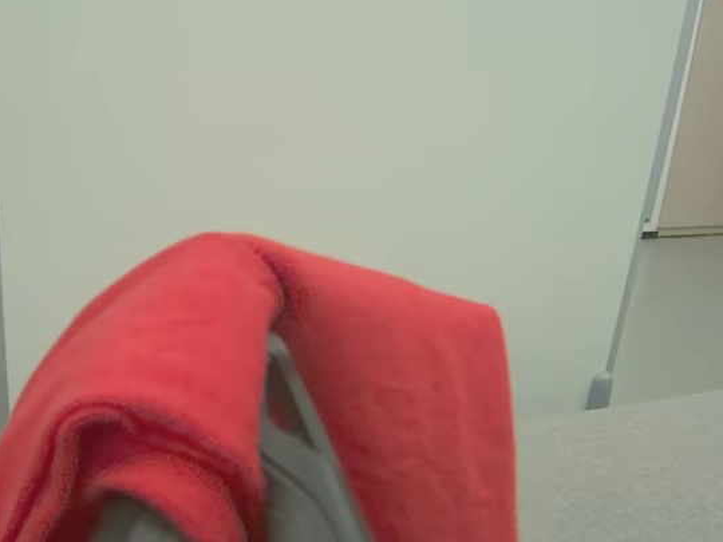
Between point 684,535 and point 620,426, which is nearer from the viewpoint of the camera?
point 684,535

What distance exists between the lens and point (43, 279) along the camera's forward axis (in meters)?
0.68

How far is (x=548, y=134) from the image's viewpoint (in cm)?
97.1

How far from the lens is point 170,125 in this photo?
70.6 centimetres

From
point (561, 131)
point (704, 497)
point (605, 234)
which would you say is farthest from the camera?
point (605, 234)

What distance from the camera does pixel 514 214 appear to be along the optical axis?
0.98 m

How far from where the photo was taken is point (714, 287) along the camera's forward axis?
2.77 meters

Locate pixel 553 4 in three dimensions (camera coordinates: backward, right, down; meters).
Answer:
(-0.918, 0.237, -0.339)

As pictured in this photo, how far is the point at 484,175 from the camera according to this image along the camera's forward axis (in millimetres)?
937

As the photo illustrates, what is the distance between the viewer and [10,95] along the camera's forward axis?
61.5cm

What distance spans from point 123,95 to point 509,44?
0.50 meters

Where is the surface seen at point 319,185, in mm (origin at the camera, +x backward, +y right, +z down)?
(-818, -53, -104)

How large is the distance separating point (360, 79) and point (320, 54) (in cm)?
6.1

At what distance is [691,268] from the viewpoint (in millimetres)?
3013

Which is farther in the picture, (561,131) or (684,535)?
(561,131)

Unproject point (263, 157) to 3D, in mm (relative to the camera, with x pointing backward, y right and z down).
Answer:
(-772, -115, -134)

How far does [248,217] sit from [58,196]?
0.22 m

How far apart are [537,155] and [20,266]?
2.272 feet

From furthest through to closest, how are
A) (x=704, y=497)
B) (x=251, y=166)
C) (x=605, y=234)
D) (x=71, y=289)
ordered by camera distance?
(x=605, y=234), (x=251, y=166), (x=71, y=289), (x=704, y=497)

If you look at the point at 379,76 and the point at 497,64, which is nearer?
the point at 379,76

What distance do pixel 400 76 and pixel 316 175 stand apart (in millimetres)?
157

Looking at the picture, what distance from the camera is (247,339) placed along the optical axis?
0.299ft

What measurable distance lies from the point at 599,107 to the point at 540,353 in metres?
0.36
